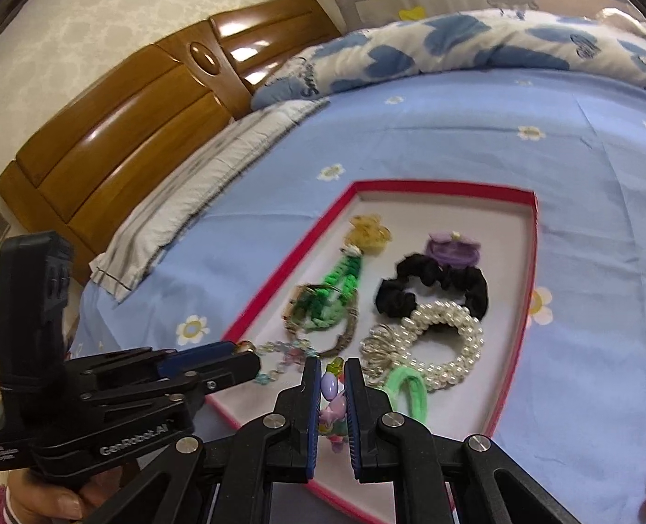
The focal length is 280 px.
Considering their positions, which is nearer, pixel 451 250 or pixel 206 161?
pixel 451 250

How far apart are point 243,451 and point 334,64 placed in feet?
3.187

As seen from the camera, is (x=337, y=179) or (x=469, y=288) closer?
(x=469, y=288)

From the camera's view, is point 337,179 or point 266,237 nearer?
point 266,237

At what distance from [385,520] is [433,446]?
11.0 cm

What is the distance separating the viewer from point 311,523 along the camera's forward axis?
118 mm

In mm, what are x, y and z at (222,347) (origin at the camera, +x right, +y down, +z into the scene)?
(-70, 58, 181)

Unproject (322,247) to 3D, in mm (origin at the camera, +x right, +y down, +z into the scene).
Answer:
(0, -16, 306)

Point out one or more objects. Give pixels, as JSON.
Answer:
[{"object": "colourful bead bracelet", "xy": [329, 385]}]

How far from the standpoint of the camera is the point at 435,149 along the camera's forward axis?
0.363 m

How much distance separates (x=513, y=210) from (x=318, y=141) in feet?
1.428

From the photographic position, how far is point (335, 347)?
207 millimetres

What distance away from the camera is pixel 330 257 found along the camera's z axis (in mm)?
292

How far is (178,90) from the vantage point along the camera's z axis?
812mm

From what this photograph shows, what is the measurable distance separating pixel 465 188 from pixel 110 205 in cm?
96.3

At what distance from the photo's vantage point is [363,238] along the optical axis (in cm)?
26.8

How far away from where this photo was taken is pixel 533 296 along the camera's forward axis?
0.558ft

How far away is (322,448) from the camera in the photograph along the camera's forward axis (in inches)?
6.18
